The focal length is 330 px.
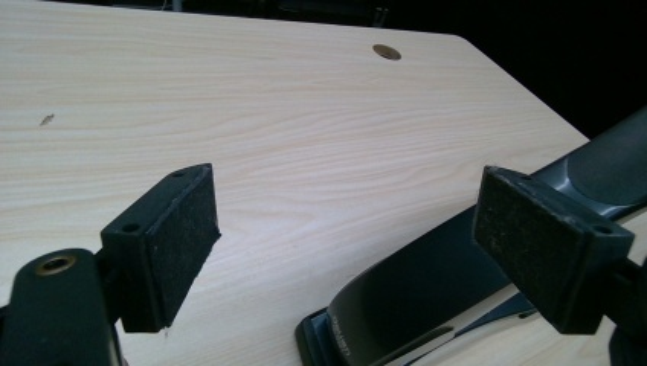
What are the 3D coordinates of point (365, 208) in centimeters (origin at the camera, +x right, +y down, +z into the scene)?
(3.9, 2.3, 30.5)

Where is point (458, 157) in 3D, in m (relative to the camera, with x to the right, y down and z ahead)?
(0.162, -0.030, 0.395)

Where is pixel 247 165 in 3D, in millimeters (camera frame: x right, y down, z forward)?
(-69, -16, 302)

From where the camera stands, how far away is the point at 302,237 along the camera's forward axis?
267 mm

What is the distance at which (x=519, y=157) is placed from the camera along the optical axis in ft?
1.424

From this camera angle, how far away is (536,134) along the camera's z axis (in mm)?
487

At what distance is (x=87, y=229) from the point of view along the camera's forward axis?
22.6 cm

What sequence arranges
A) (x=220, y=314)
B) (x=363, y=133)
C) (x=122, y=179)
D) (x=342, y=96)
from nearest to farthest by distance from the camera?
1. (x=220, y=314)
2. (x=122, y=179)
3. (x=363, y=133)
4. (x=342, y=96)

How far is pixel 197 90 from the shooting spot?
35.3cm

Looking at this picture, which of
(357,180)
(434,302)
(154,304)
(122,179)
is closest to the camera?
(154,304)

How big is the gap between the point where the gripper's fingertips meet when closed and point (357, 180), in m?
0.216

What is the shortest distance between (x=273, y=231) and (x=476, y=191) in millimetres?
232

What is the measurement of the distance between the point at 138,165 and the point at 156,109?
2.98 inches

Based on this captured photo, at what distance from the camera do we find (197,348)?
0.644 ft

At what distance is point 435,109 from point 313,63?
18.1cm

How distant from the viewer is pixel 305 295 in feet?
0.773

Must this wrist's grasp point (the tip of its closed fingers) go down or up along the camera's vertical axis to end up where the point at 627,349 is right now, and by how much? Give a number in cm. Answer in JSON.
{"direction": "down", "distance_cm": 2.8}

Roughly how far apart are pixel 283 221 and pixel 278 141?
9.8 centimetres

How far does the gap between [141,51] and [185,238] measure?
37.7 centimetres

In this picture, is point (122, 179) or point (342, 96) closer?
point (122, 179)

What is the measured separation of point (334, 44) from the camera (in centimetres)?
51.1

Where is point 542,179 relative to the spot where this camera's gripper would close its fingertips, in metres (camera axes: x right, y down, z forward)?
(0.101, -0.004, 0.054)

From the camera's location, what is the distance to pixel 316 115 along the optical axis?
37.9cm

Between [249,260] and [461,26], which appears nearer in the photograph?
[249,260]

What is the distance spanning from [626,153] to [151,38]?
453 millimetres

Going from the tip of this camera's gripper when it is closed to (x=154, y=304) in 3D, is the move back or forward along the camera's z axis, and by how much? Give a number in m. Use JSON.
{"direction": "back", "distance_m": 0.041}

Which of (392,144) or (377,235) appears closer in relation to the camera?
(377,235)
